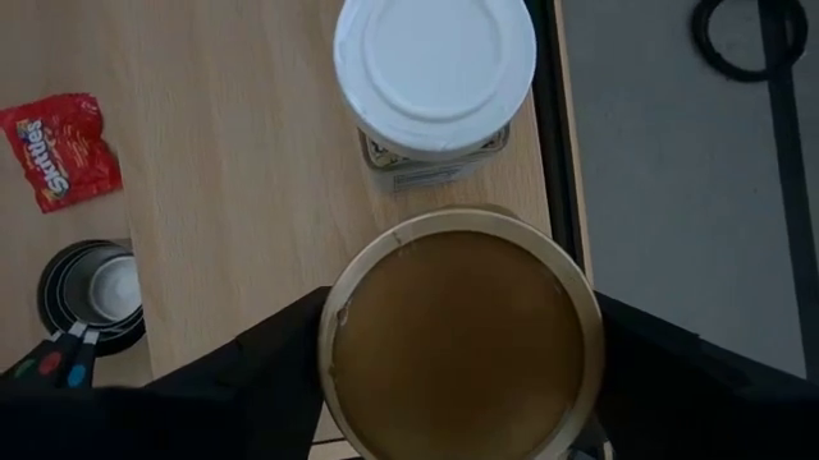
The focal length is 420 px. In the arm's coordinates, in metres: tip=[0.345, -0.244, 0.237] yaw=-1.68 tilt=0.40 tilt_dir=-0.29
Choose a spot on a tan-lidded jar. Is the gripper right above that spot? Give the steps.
Tan-lidded jar: pixel (462, 339)
Spot straight below the gripper: (454, 302)
Gap right in the picture ≈ -0.004 m
Gap up in the picture ≈ -0.003 m
Picture right, in the arm's axes = (cos(yaw), sin(yaw)) = (cos(-1.68), sin(-1.68)) = (-0.109, -0.994)
Picture up, in the arm's axes = (-sin(yaw), cos(yaw)) = (0.994, -0.109)
Move = gap right × picture right + gap up × picture up = -0.004 × (-0.109, -0.994) + (-0.003) × (0.994, -0.109) = (-0.003, 0.004) m
New position = tip + move = (0.345, -0.244) + (-0.003, 0.004) = (0.342, -0.240) m
Length of the move = √((-0.003)² + 0.004²) = 0.005 m
Lined up (within 0.02 m)? 0.005 < 0.02, so yes
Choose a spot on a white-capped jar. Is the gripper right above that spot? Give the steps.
White-capped jar: pixel (435, 70)
Spot straight below the gripper: (454, 302)
Gap right in the picture ≈ -0.008 m
Gap up in the picture ≈ 0.052 m
Picture right, in the arm's axes = (cos(yaw), sin(yaw)) = (cos(-1.68), sin(-1.68)) = (-0.109, -0.994)
Picture up, in the arm's axes = (-sin(yaw), cos(yaw)) = (0.994, -0.109)
Move = gap right × picture right + gap up × picture up = -0.008 × (-0.109, -0.994) + 0.052 × (0.994, -0.109) = (0.053, 0.002) m
New position = tip + move = (0.345, -0.244) + (0.053, 0.002) = (0.398, -0.242) m
Length of the move = √(0.053² + 0.002²) = 0.053 m
Lined up (within 0.02 m)? 0.053 ≥ 0.02, so no
